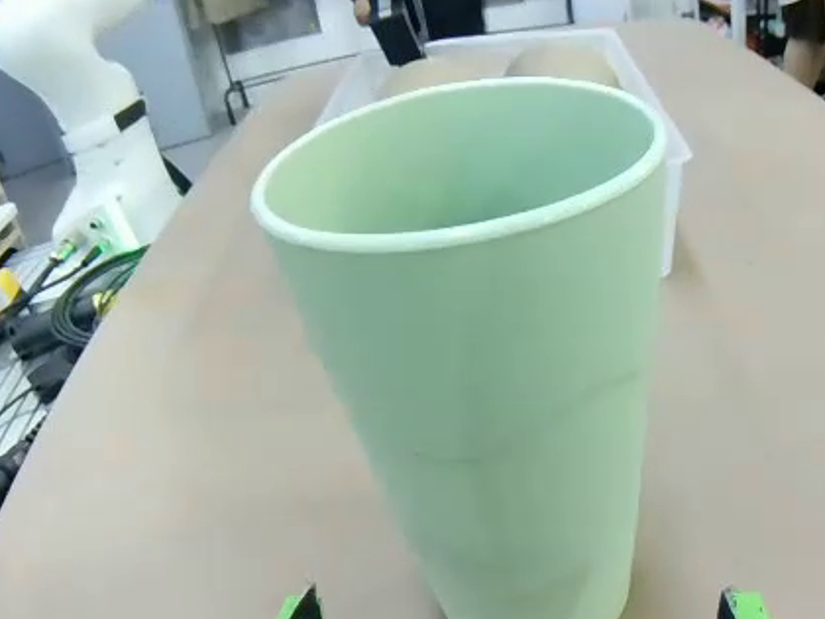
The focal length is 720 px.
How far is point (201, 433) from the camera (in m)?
0.328
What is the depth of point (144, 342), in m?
0.400
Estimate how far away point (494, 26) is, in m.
3.630
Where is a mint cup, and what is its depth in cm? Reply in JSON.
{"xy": [462, 230], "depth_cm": 11.0}
